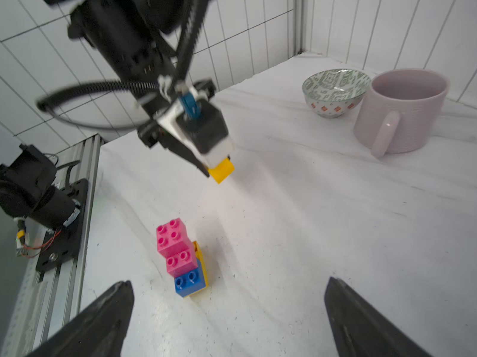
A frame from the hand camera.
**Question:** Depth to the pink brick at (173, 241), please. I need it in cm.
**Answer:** 23.5

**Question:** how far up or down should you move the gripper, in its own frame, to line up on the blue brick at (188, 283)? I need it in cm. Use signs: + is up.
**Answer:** -12.4

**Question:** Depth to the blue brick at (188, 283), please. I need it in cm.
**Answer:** 23.9

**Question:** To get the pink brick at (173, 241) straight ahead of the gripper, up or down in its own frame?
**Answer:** down

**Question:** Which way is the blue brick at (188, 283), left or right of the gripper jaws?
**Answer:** left

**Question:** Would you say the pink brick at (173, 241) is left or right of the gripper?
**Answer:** left

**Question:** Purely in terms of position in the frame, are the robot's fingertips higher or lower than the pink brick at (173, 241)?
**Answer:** lower

